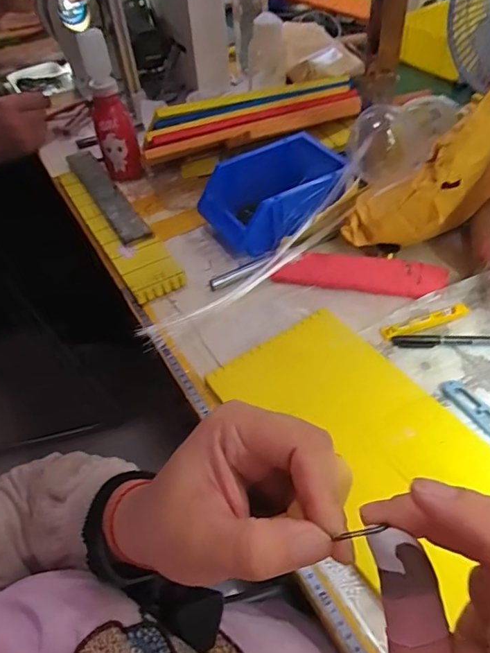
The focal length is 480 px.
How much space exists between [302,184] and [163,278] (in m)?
0.207

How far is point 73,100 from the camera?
40.77 inches

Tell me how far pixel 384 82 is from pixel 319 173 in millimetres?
162

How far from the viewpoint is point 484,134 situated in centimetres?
45.3

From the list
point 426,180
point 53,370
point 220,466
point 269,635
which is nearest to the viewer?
point 220,466

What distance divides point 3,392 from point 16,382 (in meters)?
0.046

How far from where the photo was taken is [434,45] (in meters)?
1.005

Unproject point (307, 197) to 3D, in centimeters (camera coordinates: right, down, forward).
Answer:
(7.8, -15.7, 61.6)

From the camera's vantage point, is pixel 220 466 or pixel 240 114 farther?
pixel 240 114

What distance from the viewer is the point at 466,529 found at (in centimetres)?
12.6

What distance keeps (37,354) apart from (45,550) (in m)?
1.110

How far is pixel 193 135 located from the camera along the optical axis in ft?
2.459

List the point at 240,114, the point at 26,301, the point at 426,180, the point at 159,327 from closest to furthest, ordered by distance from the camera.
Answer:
the point at 426,180
the point at 159,327
the point at 240,114
the point at 26,301

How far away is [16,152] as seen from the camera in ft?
2.976

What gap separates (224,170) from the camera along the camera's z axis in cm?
66.3

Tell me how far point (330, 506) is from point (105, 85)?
755mm

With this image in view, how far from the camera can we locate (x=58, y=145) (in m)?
0.927

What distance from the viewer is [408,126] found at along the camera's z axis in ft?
1.950

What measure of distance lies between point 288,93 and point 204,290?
1.437ft

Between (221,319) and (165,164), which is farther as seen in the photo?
(165,164)

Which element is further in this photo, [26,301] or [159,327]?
[26,301]

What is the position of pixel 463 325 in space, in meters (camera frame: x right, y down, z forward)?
(0.241, 0.000, 0.525)

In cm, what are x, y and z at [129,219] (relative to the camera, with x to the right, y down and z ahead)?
(-15.9, -14.6, 69.8)
